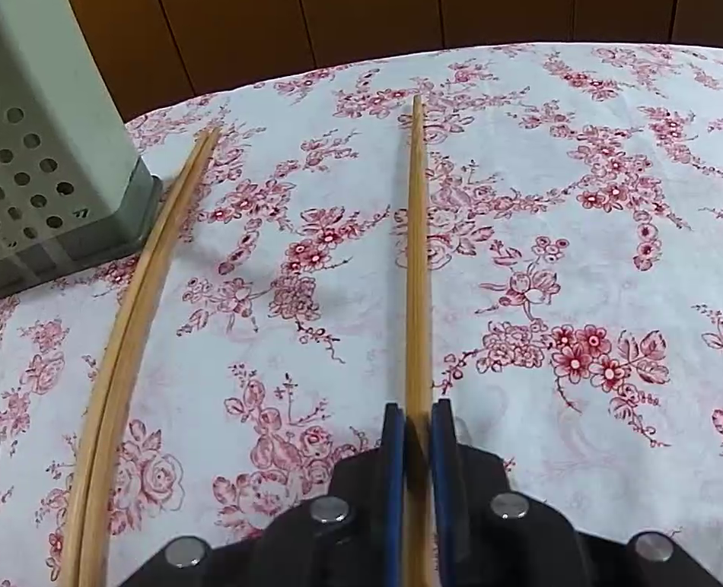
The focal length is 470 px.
Question: camera distance: pixel (651, 26) less than pixel (417, 363)?
Answer: No.

Question: So how far away from us is pixel (410, 14) in this picture?
Answer: 114.5 centimetres.

Question: Say the depth of pixel (510, 137).
Answer: 20.8 centimetres.

Question: Out of pixel (32, 285) and pixel (224, 422), which is closer in?
Answer: Pixel (224, 422).

Question: Where along the depth axis is pixel (289, 80), counting from the camera?
Answer: 28.8 centimetres.

